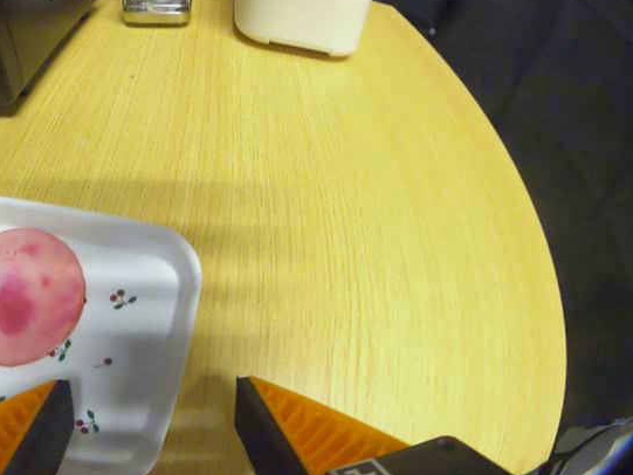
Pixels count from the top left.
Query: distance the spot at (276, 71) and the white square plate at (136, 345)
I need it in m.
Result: 0.291 m
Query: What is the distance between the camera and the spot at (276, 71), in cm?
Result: 32.6 cm
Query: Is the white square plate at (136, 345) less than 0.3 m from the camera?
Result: yes
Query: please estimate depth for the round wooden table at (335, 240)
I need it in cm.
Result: 23.9 cm
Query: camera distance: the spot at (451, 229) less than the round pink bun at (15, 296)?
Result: no
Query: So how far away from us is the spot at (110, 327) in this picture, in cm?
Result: 16.6 cm
